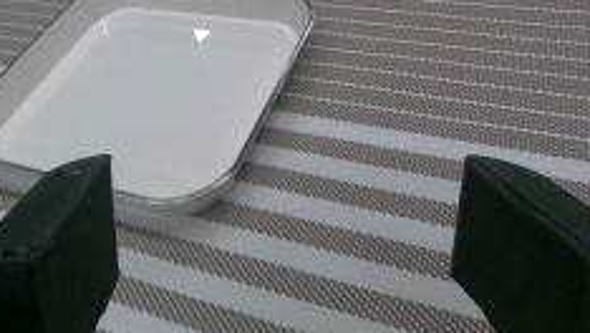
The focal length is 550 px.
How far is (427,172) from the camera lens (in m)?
0.23

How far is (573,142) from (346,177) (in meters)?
0.09

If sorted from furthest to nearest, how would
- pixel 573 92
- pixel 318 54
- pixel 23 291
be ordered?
pixel 318 54
pixel 573 92
pixel 23 291

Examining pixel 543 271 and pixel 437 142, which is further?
pixel 437 142

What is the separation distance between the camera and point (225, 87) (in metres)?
0.28

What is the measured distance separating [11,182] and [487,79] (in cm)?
23.1

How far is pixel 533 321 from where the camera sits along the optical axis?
0.267 feet

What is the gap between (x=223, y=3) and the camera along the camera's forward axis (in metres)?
0.31

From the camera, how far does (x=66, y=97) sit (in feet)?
0.95

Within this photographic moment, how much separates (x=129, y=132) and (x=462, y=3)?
0.19 metres

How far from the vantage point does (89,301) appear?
0.08 m

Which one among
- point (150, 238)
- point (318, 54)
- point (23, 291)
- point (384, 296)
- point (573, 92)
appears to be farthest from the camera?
point (318, 54)

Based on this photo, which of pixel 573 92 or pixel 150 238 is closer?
pixel 150 238

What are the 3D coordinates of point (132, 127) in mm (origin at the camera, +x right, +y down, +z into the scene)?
(-82, -20, 268)

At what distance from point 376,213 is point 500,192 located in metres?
0.13

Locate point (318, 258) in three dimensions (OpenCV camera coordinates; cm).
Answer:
(0.9, 3.5, 21.1)

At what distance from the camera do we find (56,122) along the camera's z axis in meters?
0.28

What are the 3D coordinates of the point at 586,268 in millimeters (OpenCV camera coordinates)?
(36, 13, 71)

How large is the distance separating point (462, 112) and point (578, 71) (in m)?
0.06

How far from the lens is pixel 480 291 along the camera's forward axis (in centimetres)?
9.5

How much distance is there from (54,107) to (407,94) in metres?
0.18

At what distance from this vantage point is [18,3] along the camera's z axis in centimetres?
36.1

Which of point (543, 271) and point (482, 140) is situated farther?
point (482, 140)
